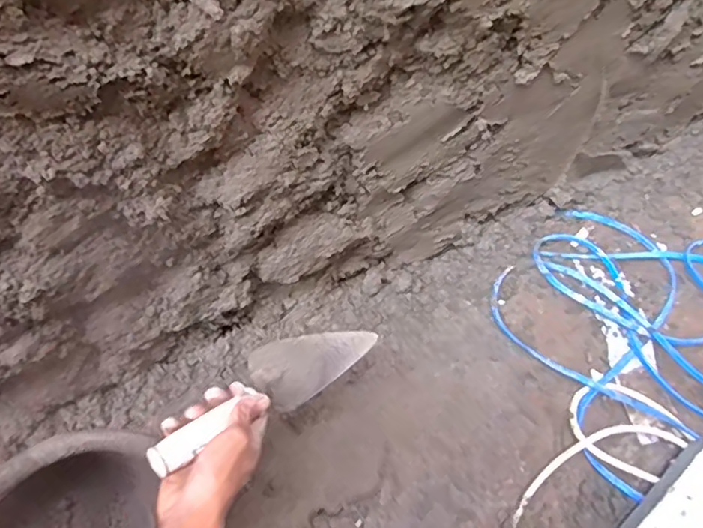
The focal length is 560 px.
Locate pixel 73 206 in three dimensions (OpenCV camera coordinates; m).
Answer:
(-0.252, -0.052, 0.506)

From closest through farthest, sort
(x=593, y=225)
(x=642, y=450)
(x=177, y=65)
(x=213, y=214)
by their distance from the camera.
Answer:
(x=177, y=65)
(x=213, y=214)
(x=642, y=450)
(x=593, y=225)

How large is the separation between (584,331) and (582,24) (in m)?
0.438

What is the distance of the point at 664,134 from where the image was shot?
98.8 cm

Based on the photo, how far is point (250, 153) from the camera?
564 millimetres

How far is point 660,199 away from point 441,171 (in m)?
0.484

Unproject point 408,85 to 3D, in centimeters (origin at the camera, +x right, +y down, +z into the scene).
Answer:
(6.1, -19.1, 59.8)

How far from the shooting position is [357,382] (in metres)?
0.796

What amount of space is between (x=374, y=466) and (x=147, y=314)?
35.4cm

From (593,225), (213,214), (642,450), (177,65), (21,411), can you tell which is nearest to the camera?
(177,65)

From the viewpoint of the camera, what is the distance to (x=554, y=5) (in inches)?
23.28

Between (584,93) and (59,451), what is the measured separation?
74.7cm

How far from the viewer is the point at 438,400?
30.87 inches

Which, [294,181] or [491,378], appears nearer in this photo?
[294,181]

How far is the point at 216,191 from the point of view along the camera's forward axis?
0.579 m

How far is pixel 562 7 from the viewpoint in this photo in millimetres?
600

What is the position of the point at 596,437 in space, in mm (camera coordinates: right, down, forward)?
(328, 232, 747)

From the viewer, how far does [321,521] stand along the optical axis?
724 millimetres

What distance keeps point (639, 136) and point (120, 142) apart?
835 mm

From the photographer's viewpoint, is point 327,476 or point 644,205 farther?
point 644,205

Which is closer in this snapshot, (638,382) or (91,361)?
(91,361)

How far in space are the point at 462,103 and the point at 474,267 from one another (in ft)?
1.062

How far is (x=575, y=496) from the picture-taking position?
2.440 feet
